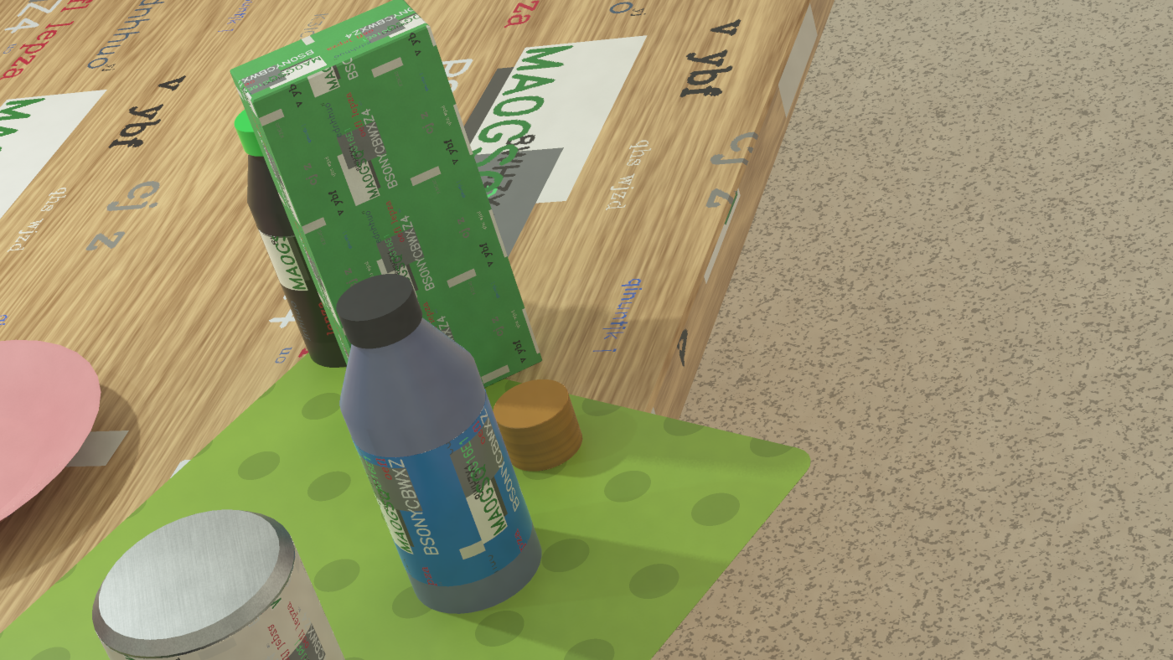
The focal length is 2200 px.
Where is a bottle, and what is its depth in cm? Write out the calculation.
Pixel: (433, 452)
Endpoints: (367, 278), (490, 607)
Span in pixels = √((490 − 367)² + (607 − 278)²) = 351 px
Physical span ≈ 14.4 cm
Depth = focal length × physical span ÷ span in pixels = 2200 × 14.4 ÷ 351 = 90.3 cm
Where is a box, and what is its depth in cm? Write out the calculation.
Pixel: (387, 179)
Endpoints: (301, 248), (480, 177)
Span in pixels = √((480 − 301)² + (248 − 177)²) = 193 px
Physical span ≈ 8.3 cm
Depth = focal length × physical span ÷ span in pixels = 2200 × 8.3 ÷ 193 = 94.6 cm
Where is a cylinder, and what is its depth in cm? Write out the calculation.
Pixel: (538, 425)
Endpoints: (524, 383), (552, 467)
Span in pixels = √((552 − 524)² + (467 − 383)²) = 89 px
Physical span ≈ 4.0 cm
Depth = focal length × physical span ÷ span in pixels = 2200 × 4.0 ÷ 89 = 98.9 cm
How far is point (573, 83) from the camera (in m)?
1.229
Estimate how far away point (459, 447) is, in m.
0.841
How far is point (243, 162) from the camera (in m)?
1.255
